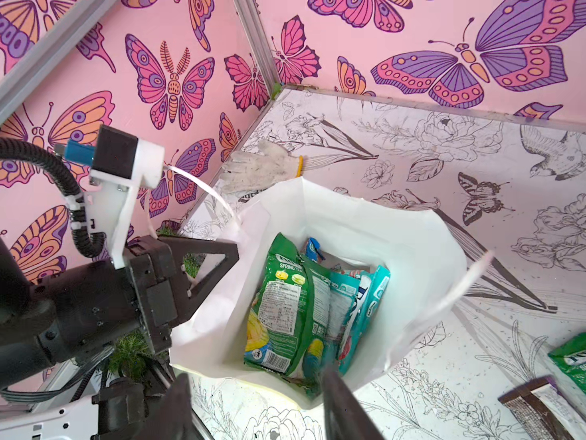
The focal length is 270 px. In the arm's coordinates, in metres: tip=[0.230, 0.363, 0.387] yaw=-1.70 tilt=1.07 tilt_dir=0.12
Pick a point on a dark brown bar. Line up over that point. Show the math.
Dark brown bar: at (550, 419)
Where the gripper would land: (360, 403)
Gap right in the image ≈ 0.199 m
Gap up in the image ≈ -0.017 m
Image right, in the arm's axes = (cos(yaw), sin(yaw)) = (cos(-1.70), sin(-1.70)) = (-0.129, -0.992)
Image up, in the arm's axes = (-sin(yaw), cos(yaw)) = (0.992, -0.129)
Move = gap right × image right + gap up × image up = 0.199 × (-0.129, -0.992) + (-0.017) × (0.992, -0.129) = (-0.043, -0.195) m
New position = tip + move = (0.230, 0.363) + (-0.043, -0.195) = (0.187, 0.168) m
Length of the move = √((-0.043)² + (-0.195)²) = 0.200 m
Lined up before moving (within 0.02 m)? 0.200 ≥ 0.02, so no
